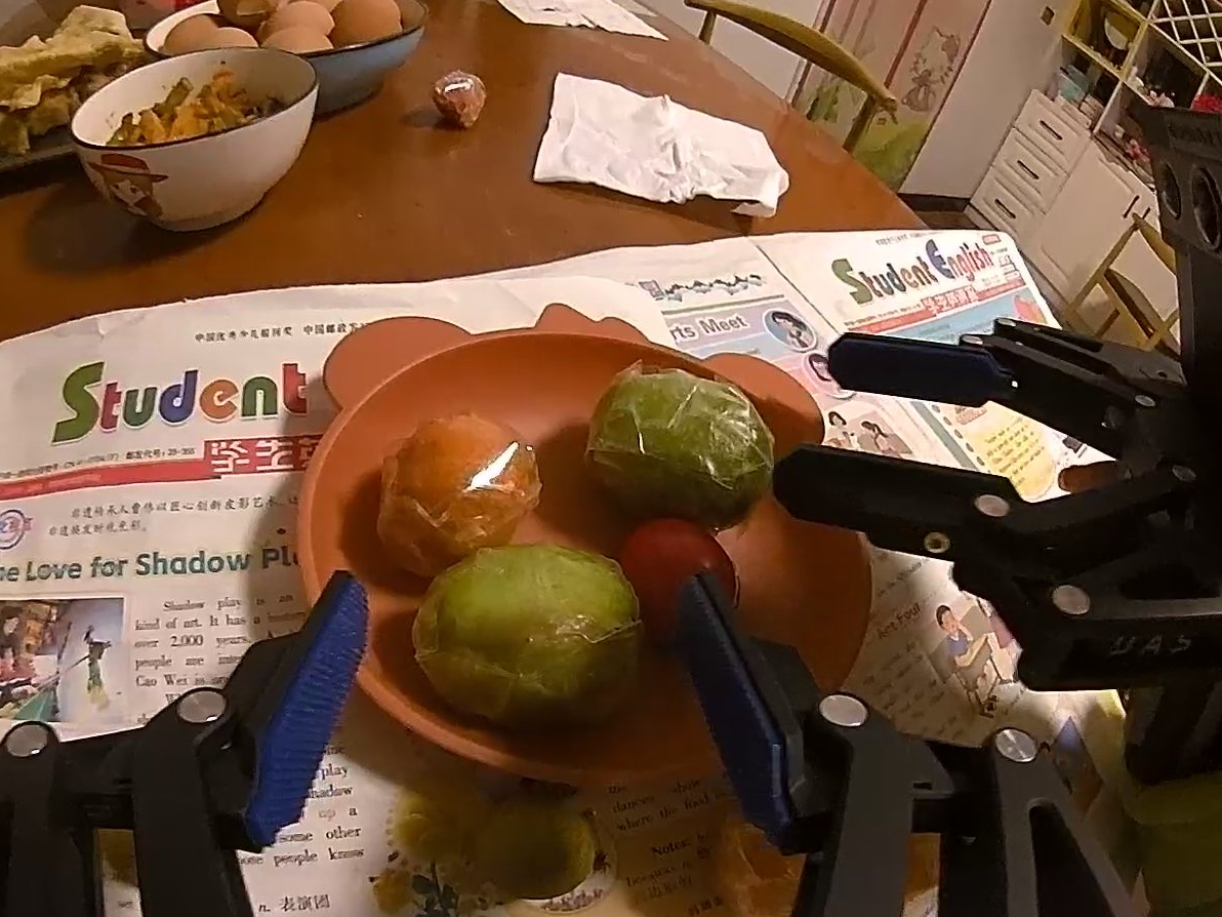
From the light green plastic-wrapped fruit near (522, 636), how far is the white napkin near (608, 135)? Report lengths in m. My estimate is 0.33 metres.
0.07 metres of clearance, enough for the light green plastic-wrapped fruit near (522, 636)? Yep
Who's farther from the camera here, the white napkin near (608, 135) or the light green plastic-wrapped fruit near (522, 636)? The more distant is the white napkin.
